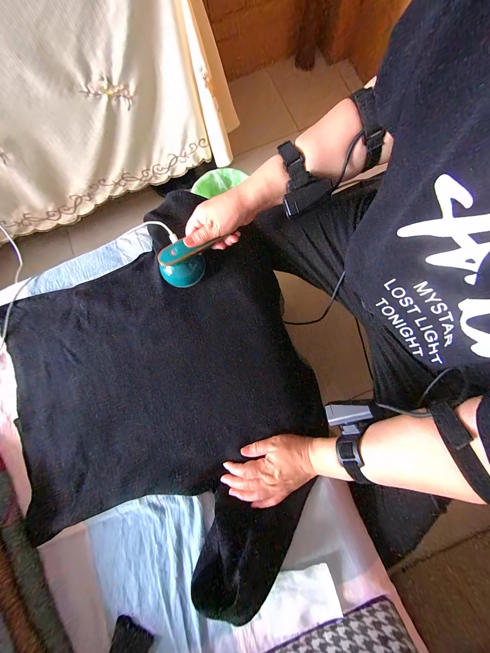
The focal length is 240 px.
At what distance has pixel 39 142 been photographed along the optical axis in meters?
0.70

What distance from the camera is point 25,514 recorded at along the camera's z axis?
43.2cm

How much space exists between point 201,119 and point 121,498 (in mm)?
986

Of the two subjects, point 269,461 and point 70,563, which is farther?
point 70,563

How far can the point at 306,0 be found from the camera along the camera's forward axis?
0.86 metres

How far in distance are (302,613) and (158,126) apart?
1186mm

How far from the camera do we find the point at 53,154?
0.74 m

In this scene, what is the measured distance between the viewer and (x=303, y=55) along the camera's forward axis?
3.391 ft

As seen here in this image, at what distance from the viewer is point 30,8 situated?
18.53 inches

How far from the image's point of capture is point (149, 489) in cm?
41.5

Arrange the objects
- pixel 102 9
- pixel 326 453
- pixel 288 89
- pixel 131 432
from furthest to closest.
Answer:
pixel 288 89 > pixel 102 9 > pixel 131 432 > pixel 326 453

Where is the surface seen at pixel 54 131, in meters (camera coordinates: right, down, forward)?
(-0.542, -0.563, 0.686)

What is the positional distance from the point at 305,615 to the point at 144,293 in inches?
22.33

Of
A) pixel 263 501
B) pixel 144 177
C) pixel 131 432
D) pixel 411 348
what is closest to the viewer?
pixel 411 348

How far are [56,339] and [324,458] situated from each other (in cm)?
50.5

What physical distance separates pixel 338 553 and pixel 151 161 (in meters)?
1.17

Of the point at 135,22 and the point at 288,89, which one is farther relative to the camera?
the point at 288,89

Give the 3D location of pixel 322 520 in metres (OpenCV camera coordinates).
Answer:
(0.130, 0.315, 0.403)

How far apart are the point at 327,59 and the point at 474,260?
4.886 ft

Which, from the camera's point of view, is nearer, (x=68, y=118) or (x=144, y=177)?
(x=68, y=118)

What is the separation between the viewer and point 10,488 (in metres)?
0.45

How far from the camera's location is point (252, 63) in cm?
105.1

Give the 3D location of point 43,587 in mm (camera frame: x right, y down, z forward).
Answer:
(-315, 410, 416)
